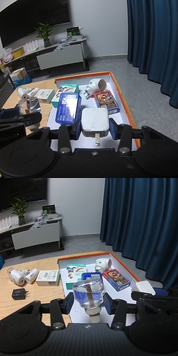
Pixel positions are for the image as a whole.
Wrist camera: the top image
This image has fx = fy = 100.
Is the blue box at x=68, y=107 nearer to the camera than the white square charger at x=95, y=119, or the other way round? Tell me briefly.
The white square charger sits closer.
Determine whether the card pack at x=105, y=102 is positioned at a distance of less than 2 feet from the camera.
Yes.
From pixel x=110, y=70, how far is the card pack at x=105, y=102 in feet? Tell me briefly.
Approximately 3.7 feet.
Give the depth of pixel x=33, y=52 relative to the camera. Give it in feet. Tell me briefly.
It's about 4.1 feet away.
